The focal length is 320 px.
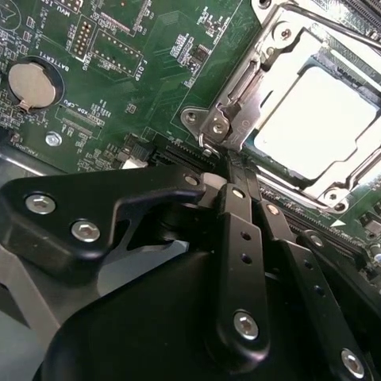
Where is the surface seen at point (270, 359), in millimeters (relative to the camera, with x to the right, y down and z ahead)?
(17, 35, 65)

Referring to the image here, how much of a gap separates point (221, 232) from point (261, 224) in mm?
27

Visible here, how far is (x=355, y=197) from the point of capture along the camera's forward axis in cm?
16.2

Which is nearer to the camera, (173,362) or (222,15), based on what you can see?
(173,362)

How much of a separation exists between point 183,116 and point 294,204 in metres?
0.077

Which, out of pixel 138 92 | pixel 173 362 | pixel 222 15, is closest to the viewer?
pixel 173 362

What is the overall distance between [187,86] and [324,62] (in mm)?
58

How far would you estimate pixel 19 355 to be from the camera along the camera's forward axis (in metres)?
0.257

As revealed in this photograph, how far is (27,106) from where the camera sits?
14.4 centimetres

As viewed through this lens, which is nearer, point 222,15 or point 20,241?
point 20,241

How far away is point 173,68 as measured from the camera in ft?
0.443

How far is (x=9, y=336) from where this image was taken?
0.257m

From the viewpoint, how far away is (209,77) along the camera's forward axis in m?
0.136

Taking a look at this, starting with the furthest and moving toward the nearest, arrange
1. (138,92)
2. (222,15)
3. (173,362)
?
(138,92)
(222,15)
(173,362)

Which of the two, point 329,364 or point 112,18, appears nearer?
point 329,364

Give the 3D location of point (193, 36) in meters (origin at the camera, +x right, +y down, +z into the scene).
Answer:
(0.001, -0.062, 0.127)

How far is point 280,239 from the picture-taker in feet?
0.328

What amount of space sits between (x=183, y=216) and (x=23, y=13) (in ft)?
0.343

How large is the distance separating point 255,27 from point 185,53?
0.030 m

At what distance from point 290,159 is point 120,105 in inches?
3.27

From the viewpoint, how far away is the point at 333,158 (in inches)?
5.66

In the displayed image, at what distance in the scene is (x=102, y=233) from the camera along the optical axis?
0.246ft

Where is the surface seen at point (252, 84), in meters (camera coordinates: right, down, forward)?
(0.026, -0.044, 0.129)
